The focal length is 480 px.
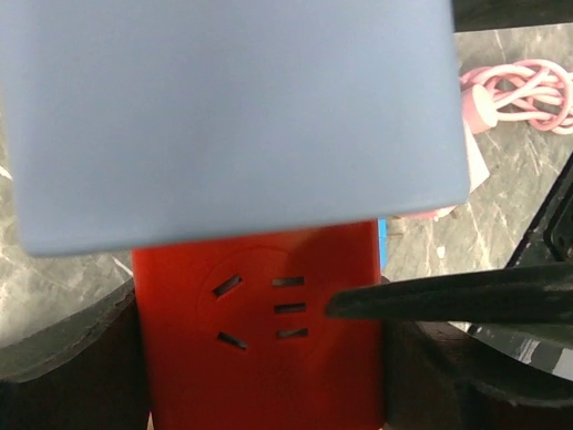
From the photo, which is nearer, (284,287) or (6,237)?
(284,287)

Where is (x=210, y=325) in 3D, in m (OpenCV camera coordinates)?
(-0.015, 0.021, 0.092)

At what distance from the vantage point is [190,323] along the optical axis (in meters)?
0.093

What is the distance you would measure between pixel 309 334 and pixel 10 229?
0.234 meters

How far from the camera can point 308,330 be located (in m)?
0.094

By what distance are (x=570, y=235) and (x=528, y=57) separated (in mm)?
182

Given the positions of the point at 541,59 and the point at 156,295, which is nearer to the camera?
the point at 156,295

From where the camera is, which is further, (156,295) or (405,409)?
(156,295)

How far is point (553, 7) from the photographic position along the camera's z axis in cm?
10.6

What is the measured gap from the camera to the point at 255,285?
0.092 m

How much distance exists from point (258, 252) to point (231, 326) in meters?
0.016

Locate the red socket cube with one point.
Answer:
[259,334]

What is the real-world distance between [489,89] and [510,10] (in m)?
0.325

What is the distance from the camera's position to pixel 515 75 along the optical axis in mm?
429

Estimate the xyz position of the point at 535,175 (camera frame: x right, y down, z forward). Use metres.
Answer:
(0.244, -0.038, 0.465)

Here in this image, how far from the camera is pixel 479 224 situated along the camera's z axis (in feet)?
1.411

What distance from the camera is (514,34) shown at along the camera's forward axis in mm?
450

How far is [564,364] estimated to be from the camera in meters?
0.483
